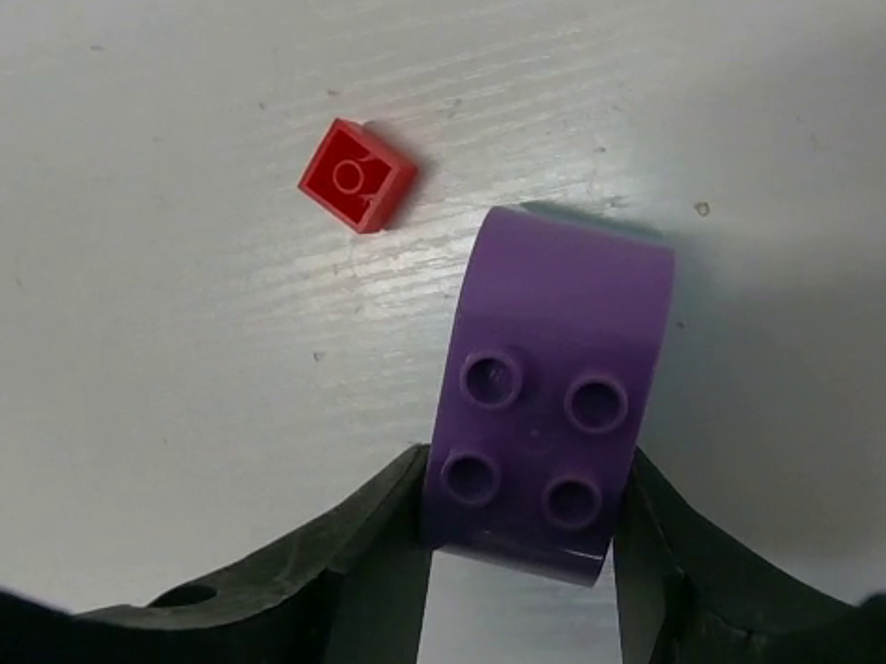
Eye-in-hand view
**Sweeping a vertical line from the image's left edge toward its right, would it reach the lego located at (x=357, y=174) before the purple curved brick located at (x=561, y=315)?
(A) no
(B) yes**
(B) yes

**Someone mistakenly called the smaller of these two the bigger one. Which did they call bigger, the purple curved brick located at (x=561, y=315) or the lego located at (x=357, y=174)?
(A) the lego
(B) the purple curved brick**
(A) the lego

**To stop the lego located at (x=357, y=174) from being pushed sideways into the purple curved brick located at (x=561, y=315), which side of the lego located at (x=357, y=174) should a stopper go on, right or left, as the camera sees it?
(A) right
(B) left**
(A) right

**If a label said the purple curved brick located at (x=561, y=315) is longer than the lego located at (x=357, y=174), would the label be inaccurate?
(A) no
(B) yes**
(A) no

